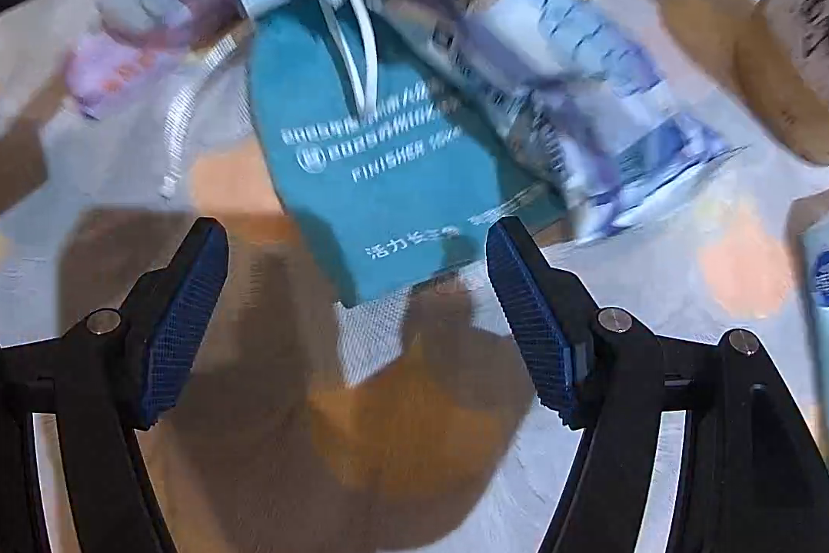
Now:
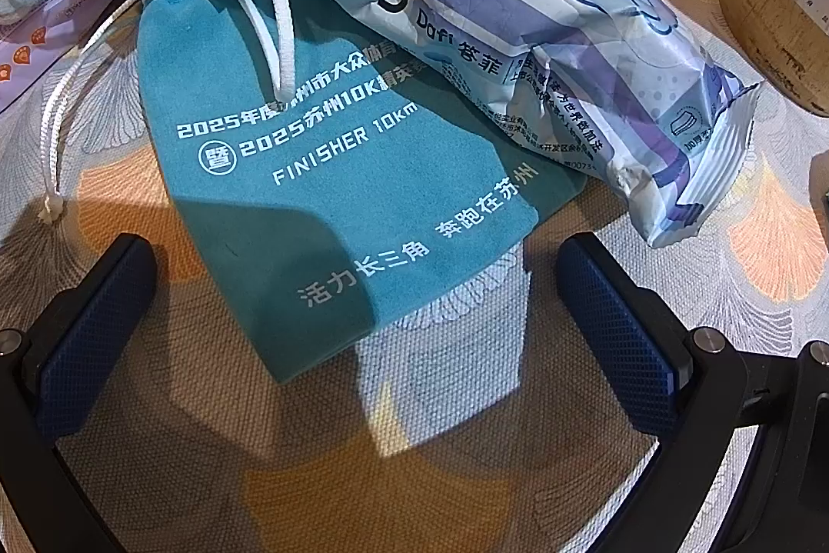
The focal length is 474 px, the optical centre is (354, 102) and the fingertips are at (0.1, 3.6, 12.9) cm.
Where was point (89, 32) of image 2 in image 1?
[205, 45]
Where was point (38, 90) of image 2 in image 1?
[159, 88]
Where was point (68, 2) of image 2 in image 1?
[190, 20]
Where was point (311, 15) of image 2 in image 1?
[385, 47]
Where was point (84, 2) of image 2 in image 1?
[200, 20]
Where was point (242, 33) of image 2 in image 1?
[333, 58]
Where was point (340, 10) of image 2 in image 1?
[408, 46]
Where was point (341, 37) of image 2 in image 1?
[406, 67]
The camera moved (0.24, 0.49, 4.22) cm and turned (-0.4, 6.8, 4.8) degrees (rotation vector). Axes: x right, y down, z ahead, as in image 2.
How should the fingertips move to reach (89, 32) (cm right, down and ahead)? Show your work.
In image 1: (205, 45)
Lens distortion: too large to triangulate
Estimated depth ≈ 15.3 cm
Right of the camera ≈ -9.7 cm
Down from the camera ≈ -2.5 cm
From the fingertips = (right, down, depth) − fingertips = (-9.7, -2.5, 15.3) − (0.1, 3.6, 12.9) = (-9.8, -6.1, 2.4) cm
Would closing now pinch that exact spot? no
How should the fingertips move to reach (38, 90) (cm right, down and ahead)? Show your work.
In image 1: (159, 88)
Lens distortion: too large to triangulate
Estimated depth ≈ 13.8 cm
Right of the camera ≈ -11.0 cm
Down from the camera ≈ -0.4 cm
From the fingertips = (right, down, depth) − fingertips = (-11.0, -0.4, 13.8) − (0.1, 3.6, 12.9) = (-11.1, -4.0, 0.9) cm
Would closing now pinch that exact spot? no
